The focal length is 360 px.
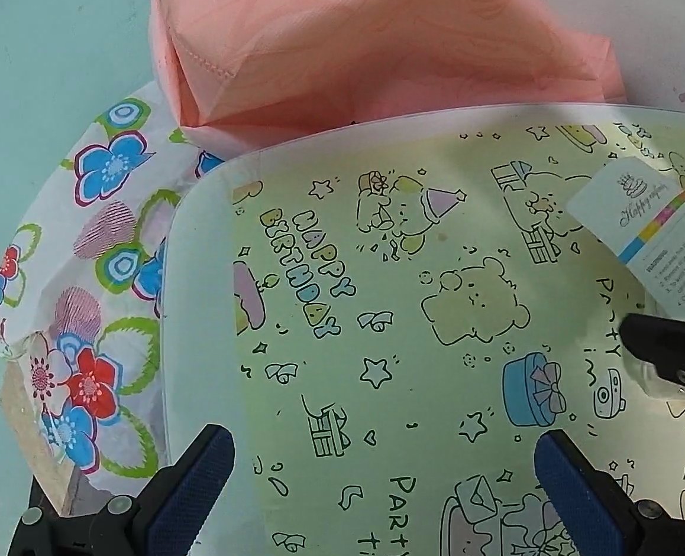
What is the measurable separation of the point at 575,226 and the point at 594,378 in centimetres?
7.1

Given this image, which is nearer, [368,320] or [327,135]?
[368,320]

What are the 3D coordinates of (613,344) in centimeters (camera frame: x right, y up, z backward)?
(11.5, -2.6, -12.2)

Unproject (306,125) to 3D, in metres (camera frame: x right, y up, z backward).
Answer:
(-0.022, 0.088, -0.197)

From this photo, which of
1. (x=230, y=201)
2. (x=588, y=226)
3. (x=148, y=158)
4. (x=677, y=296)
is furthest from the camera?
(x=148, y=158)

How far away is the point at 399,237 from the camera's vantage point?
15.9 centimetres

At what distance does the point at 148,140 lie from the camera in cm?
24.5

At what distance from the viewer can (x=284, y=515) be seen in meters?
0.127

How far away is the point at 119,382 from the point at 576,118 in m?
0.320

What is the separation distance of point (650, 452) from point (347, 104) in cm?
23.1

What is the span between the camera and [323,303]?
155 millimetres

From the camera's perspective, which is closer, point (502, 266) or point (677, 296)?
point (677, 296)

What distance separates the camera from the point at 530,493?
0.360 feet

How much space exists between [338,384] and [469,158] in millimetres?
125

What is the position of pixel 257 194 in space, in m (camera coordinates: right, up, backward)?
(-0.045, 0.044, -0.184)

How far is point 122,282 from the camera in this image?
210mm

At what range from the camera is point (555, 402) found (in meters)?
0.121

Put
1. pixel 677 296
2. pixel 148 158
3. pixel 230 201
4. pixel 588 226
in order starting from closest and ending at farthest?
pixel 677 296
pixel 588 226
pixel 230 201
pixel 148 158

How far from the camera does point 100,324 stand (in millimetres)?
203

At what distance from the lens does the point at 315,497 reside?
0.128m

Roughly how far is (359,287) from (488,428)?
0.079 m

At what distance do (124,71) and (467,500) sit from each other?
434 millimetres

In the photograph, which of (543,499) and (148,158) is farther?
(148,158)
